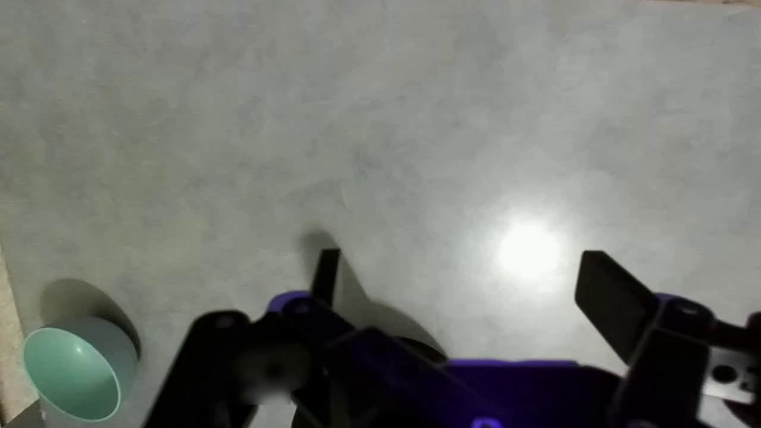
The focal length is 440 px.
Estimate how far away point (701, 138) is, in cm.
38.7
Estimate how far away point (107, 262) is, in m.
0.585
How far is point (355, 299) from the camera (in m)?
0.522
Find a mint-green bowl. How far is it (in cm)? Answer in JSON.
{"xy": [80, 354], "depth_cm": 62.4}
